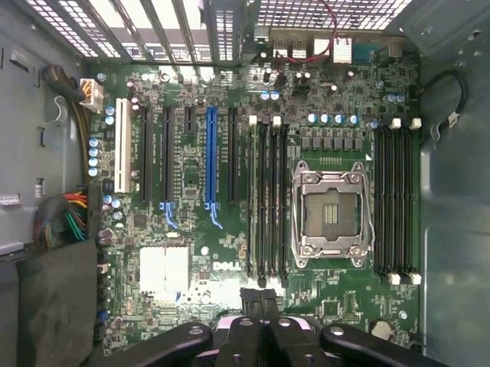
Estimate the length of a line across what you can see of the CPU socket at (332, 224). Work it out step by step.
Real size ≈ 8.3 cm
Opposite edges: (332, 171), (332, 258)
Size in pixels = 258 - 171 = 87 px
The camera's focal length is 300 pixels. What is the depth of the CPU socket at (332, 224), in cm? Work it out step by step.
Distance = focal length × real size / size in pixels = 300 × 8.3 / 87 = 28.6 cm
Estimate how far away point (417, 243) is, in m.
0.297
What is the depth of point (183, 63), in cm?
28.9
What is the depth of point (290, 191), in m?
0.291
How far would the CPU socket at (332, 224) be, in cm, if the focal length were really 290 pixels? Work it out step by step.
Distance = focal length × real size / size in pixels = 290 × 8.3 / 87 = 27.7 cm
